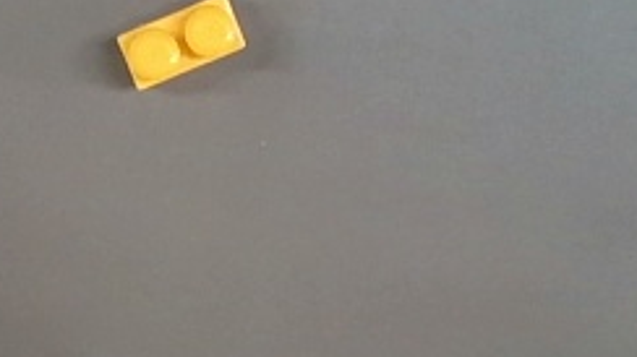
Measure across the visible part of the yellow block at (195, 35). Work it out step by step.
True span ≈ 6.1 cm
Endpoints: (127, 64), (235, 19)
Span in pixels = √((235 − 127)² + (64 − 19)²) = 117 px
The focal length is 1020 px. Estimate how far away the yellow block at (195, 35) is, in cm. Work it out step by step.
Distance = focal length × true span / span in pixels = 1020 × 6.1 / 117 = 53.2 cm
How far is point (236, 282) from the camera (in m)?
0.61
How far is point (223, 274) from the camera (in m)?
0.61
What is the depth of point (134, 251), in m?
0.60
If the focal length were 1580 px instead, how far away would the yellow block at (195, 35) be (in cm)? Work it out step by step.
Distance = focal length × true span / span in pixels = 1580 × 6.1 / 117 = 82.4 cm
